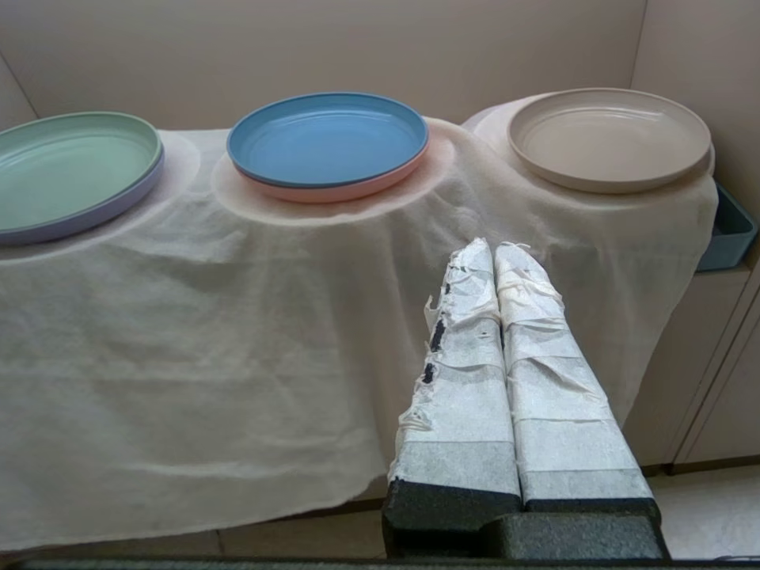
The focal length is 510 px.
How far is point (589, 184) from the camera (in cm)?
46.9
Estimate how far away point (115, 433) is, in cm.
44.5
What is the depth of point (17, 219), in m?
0.453
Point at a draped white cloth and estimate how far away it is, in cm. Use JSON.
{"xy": [180, 332], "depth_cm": 43.5}
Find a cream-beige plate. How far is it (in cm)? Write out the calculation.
Pixel: (608, 137)
Opposite edges: (509, 141), (711, 141)
Span in the image = 711 - 509 = 202 px
True span ≈ 20.2 cm
Depth = focal length × true span / span in the image = 510 × 20.2 / 202 = 51.0 cm
